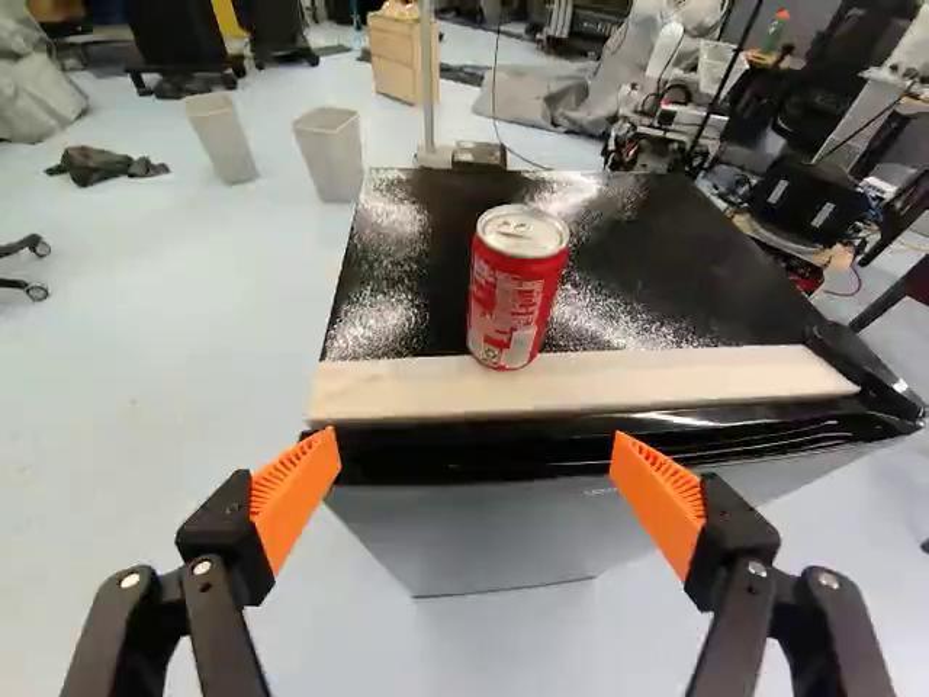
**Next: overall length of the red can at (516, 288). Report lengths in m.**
Looks like 0.113 metres.

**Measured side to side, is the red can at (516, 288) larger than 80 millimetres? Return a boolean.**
false

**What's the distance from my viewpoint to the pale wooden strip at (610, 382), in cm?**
That's 26.8 centimetres.

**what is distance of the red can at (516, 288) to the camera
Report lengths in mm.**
The red can at (516, 288) sits about 208 millimetres away.

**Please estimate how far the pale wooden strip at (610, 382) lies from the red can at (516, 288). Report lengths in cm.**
Just about 11.6 centimetres.

